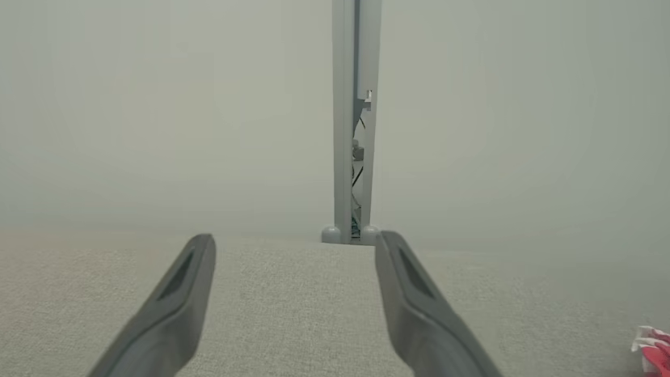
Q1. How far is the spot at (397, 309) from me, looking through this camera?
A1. 8.8 centimeters.

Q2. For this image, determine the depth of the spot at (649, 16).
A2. 61.9 centimeters.

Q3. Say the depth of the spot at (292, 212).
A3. 79.3 centimeters.

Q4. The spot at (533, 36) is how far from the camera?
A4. 64.4 centimeters.

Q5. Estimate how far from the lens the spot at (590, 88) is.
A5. 66.5 centimeters.

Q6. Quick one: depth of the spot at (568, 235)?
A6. 76.2 centimeters.

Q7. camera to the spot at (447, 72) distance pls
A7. 67.5 centimeters.

